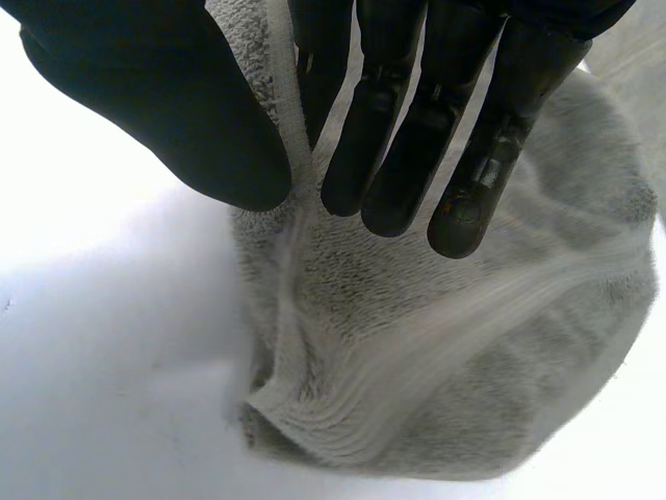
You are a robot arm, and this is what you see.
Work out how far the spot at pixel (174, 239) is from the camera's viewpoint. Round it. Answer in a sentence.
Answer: The distance from the camera to the spot at pixel (174, 239) is 25 centimetres.
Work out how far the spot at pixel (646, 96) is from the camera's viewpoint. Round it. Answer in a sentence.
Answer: The distance from the camera to the spot at pixel (646, 96) is 52 centimetres.
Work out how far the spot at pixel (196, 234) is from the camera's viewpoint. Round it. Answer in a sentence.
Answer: The distance from the camera to the spot at pixel (196, 234) is 26 centimetres.
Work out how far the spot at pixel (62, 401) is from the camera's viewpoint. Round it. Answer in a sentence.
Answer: The distance from the camera to the spot at pixel (62, 401) is 21 centimetres.
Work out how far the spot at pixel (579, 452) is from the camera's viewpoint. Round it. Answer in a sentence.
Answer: The distance from the camera to the spot at pixel (579, 452) is 32 centimetres.
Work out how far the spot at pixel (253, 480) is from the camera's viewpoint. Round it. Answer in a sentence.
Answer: The distance from the camera to the spot at pixel (253, 480) is 23 centimetres.
